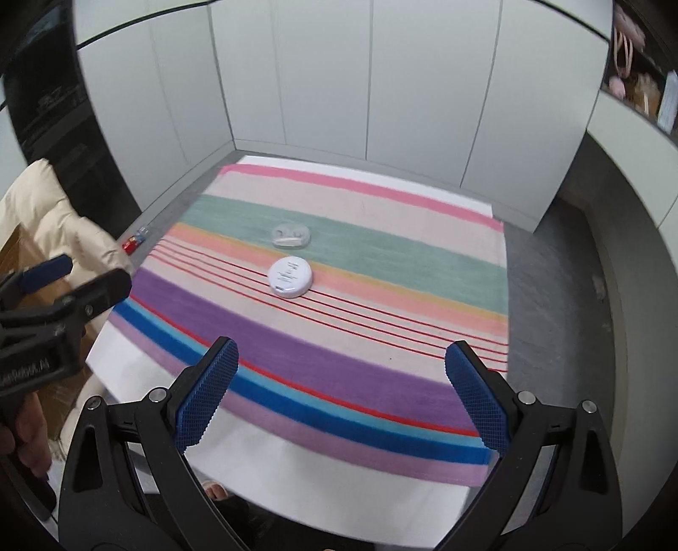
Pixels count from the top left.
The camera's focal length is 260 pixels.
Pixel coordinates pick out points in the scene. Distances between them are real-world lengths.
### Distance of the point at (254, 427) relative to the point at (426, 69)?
Around 112.5cm.

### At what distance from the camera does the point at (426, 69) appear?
Around 73.5cm.

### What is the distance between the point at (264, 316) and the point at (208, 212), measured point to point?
Around 24.8cm.

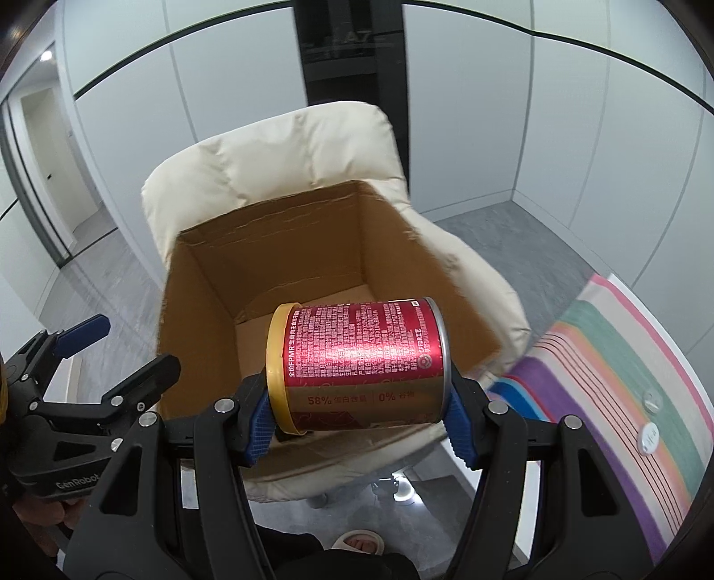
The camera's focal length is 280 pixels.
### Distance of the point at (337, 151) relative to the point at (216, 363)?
Around 42.1cm.

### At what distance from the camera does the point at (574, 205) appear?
Around 100.8cm.

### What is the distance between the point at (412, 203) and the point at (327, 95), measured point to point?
Around 62.5cm.

